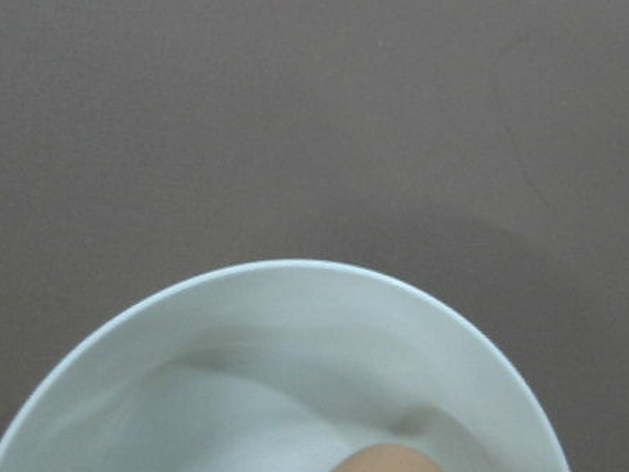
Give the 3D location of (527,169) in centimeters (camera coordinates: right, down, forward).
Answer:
(6.7, -2.1, 20.9)

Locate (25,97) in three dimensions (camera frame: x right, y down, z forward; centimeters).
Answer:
(-7.6, -3.6, 17.6)

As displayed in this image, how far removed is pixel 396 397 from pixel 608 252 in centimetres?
9.0

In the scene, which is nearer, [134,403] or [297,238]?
[134,403]

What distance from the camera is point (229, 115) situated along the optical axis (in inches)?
7.45

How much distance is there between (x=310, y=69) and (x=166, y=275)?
7.5 cm

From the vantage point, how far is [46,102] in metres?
0.18

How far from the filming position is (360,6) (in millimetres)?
210

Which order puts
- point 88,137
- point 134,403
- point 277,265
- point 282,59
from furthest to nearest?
point 282,59, point 88,137, point 134,403, point 277,265

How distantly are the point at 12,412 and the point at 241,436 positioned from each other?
0.175 ft

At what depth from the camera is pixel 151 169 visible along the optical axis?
0.18 metres

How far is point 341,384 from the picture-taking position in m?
0.17

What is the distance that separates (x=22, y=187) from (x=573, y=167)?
16.4cm

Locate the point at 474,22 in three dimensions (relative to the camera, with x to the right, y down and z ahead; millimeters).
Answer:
(53, -71, 219)

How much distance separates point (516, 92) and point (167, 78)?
0.11 metres

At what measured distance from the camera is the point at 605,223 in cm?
21.2

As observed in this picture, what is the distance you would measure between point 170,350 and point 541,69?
15.1cm

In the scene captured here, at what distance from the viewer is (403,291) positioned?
138 mm

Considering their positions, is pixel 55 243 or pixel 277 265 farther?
pixel 55 243

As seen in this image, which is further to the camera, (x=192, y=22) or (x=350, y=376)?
(x=192, y=22)

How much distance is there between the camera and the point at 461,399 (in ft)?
0.52

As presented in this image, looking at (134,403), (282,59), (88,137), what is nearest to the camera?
(134,403)

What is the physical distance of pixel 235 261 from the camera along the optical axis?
17.9cm
